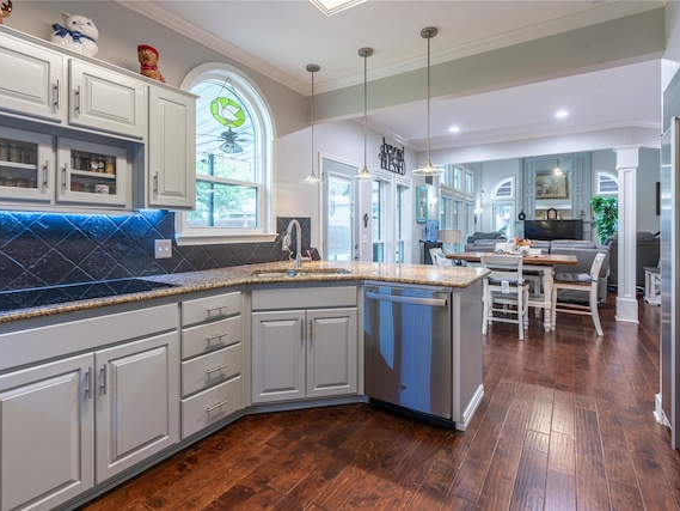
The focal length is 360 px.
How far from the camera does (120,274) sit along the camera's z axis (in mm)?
2294

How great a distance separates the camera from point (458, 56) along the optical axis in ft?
9.53

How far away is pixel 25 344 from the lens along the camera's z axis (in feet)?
4.56

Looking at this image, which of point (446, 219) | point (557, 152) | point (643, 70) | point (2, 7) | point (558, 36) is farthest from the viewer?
point (446, 219)

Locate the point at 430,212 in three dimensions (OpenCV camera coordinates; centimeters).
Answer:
(183, -86, 713)

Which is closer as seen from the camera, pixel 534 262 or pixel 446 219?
pixel 534 262

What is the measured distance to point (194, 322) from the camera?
1.99 m

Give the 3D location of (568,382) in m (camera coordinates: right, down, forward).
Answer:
(1.80, 1.00, 2.76)

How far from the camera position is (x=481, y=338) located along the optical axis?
251cm

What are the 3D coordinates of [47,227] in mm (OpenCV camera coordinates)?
(-1556, -146, 1998)

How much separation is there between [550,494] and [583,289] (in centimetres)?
322

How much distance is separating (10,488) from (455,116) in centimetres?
518

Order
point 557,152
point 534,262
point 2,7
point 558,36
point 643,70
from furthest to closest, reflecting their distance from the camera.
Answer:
point 557,152 > point 534,262 > point 643,70 > point 558,36 > point 2,7

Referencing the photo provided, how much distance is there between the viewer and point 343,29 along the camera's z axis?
2.64 metres

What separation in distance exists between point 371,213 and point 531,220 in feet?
26.5

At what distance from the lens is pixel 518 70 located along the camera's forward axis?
8.77ft

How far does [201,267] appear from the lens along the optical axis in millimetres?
2754

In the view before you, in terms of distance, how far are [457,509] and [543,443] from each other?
2.53ft

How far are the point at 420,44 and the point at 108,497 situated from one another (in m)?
3.43

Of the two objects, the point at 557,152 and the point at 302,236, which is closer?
the point at 302,236

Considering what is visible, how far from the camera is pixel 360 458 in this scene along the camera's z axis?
1.88m

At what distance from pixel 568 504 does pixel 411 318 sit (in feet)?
3.63

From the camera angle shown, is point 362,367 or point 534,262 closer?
point 362,367
